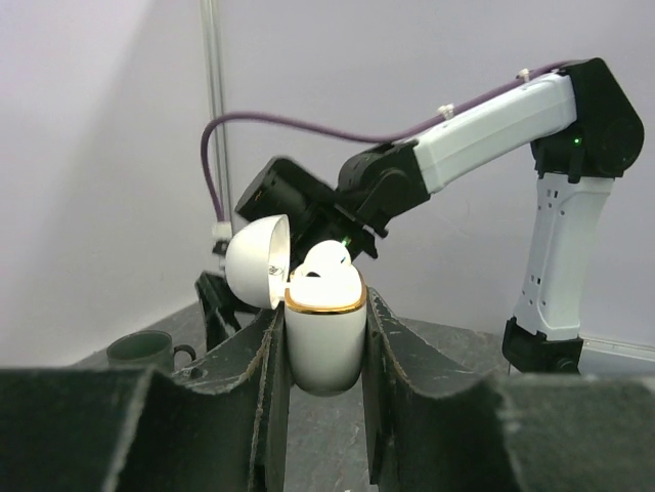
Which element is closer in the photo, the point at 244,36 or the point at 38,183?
the point at 38,183

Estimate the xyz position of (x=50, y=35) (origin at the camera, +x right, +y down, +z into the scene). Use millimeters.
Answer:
(-468, -351, 657)

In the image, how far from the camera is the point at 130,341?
62.0cm

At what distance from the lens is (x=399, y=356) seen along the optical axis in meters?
0.087

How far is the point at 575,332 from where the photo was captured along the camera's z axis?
1.548 ft

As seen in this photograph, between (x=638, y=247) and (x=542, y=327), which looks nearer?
(x=542, y=327)

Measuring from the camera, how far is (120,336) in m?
0.830

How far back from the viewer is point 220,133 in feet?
3.299

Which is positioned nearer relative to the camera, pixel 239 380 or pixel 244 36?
pixel 239 380

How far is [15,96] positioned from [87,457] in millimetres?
802

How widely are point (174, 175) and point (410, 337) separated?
92.2 cm

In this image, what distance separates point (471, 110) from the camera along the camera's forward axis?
0.381m

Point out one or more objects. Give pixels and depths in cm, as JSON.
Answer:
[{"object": "white earbud", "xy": [328, 256], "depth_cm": 12.5}, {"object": "case", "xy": [325, 334], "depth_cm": 10.3}]

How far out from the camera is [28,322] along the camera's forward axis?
66.9cm

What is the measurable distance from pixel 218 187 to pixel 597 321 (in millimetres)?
896

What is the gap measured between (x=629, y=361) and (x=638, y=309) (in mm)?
97

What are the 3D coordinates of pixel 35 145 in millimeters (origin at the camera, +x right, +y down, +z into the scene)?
(-491, -169, 653)

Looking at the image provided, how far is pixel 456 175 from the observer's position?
377mm
